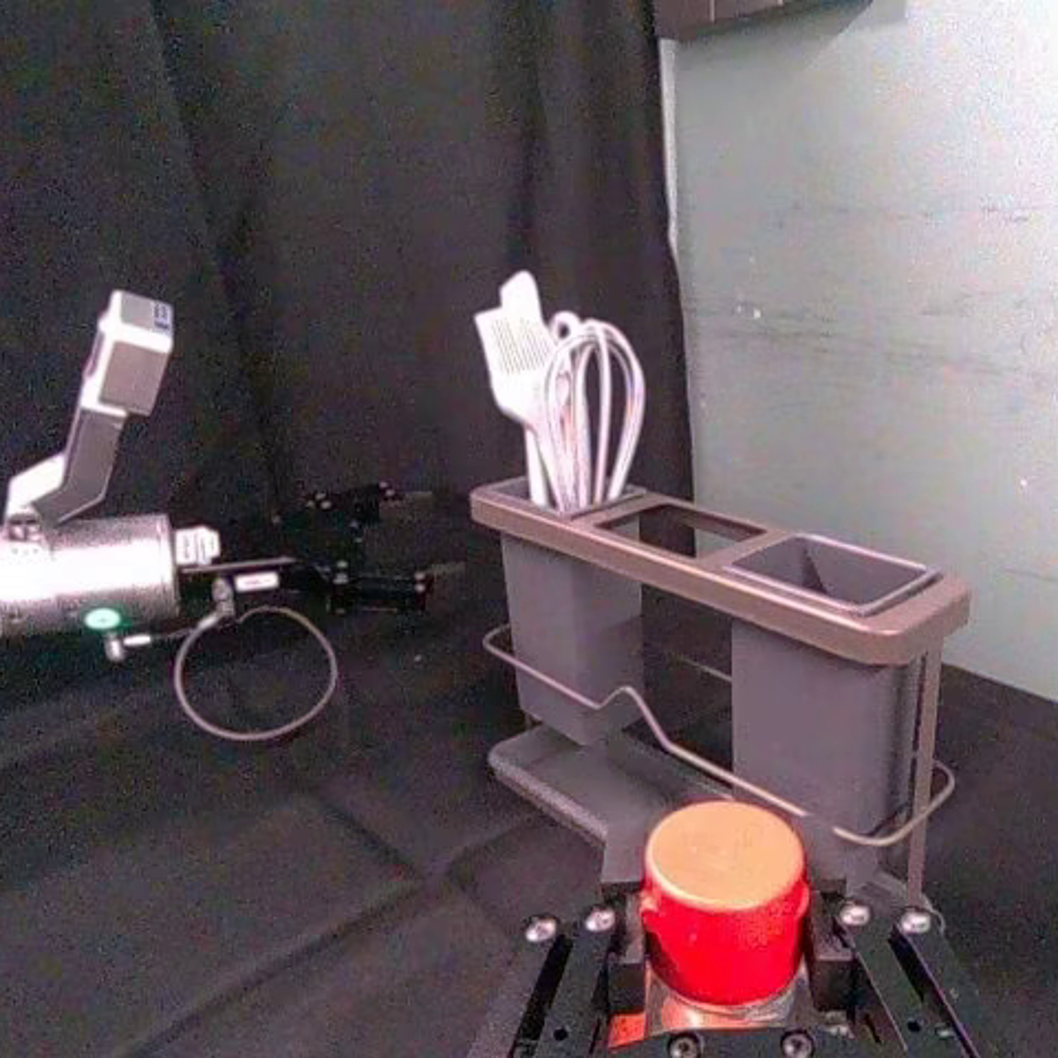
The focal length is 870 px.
> Let's figure out how wide the red cap is. [centimeters] Number only.
2.6
